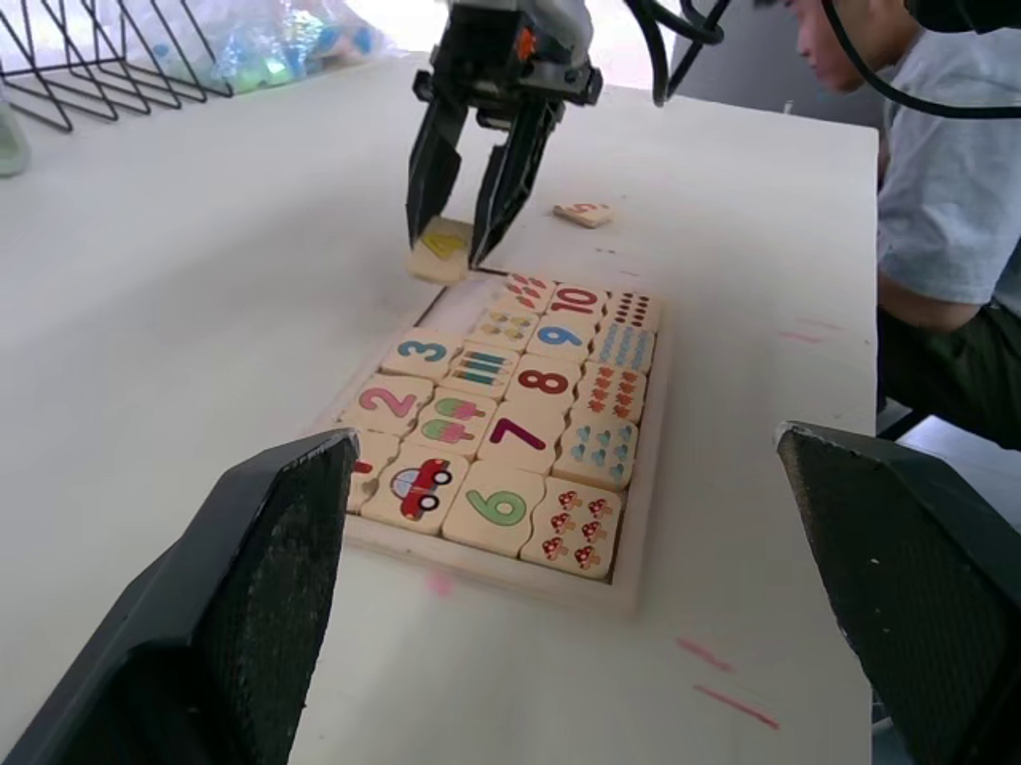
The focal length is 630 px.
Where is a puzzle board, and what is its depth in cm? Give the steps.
Pixel: (522, 415)
Opposite edges: (327, 408), (656, 454)
Apparent span = √((656 - 327)² + (454 - 408)²) = 332 px
Physical span ≈ 12.9 cm
Depth = focal length × physical span / apparent span = 630 × 12.9 / 332 = 24.5 cm
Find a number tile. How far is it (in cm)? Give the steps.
Pixel: (498, 498)
Opposite edges: (459, 495), (530, 519)
Apparent span = √((530 - 459)² + (519 - 495)²) = 75 px
Physical span ≈ 2.5 cm
Depth = focal length × physical span / apparent span = 630 × 2.5 / 75 = 21.0 cm
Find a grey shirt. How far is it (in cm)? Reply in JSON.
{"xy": [951, 187], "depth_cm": 67.8}
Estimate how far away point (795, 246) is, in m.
0.412
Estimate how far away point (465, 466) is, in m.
0.224
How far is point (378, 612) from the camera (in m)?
0.181
